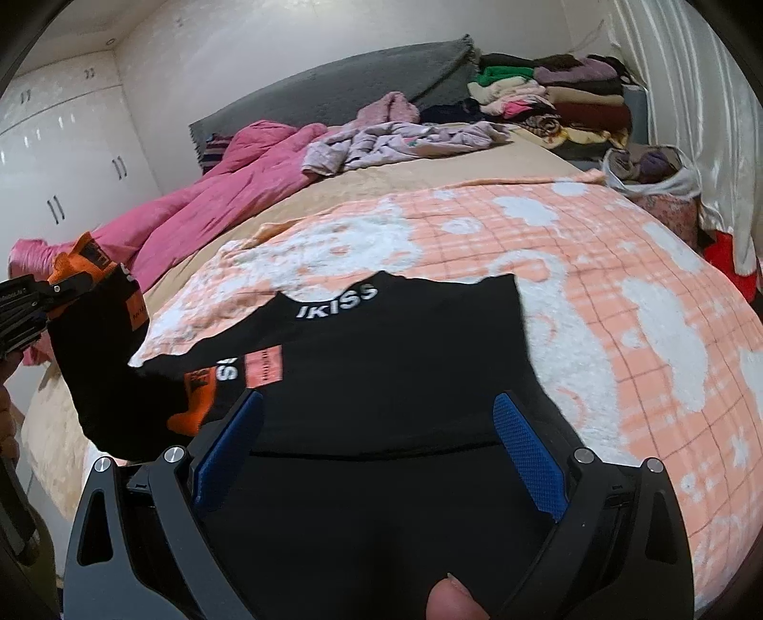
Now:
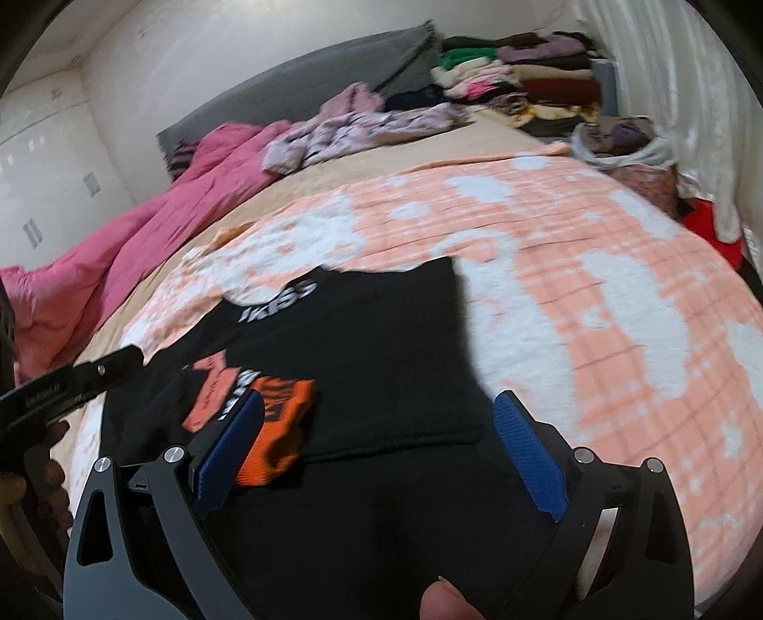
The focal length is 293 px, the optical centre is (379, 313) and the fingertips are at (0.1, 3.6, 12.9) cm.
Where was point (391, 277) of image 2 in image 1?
[458, 288]
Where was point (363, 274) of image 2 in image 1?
[430, 282]
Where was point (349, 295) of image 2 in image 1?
[414, 302]
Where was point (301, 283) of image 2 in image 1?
[364, 286]
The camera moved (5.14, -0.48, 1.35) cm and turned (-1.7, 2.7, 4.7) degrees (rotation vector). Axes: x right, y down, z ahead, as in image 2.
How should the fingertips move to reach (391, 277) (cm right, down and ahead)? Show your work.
Same point in image 1: (458, 288)
Lens distortion: small
Corrected for the turn = (458, 288) rotated by (1.7, -2.7, -4.7) degrees = (441, 274)
Shift in x = 441 - 391 = 50 px
Pixels from centre = 441 - 379 = 62 px
Depth = (focal length * move right - pixels from centre * move ahead) / shift = (293 * 5.14 - 62 * 1.35) / 50 = (1506.02 - 83.7) / 50 = 1422.32 / 50 = 28.4 cm
Right of the camera = (x - centre x) * depth / focal length = (391 - 379) * 28.4 / 293 = 1.2 cm
Down from the camera = (y - centre y) * depth / focal length = (277 - 313) * 28.4 / 293 = -3.5 cm
Offset = (right, down, depth) - fingertips = (1.2, -3.5, 28.4) - (0.1, 3.6, 12.9) = (1.1, -7.1, 15.5) cm
Between the fingers? no
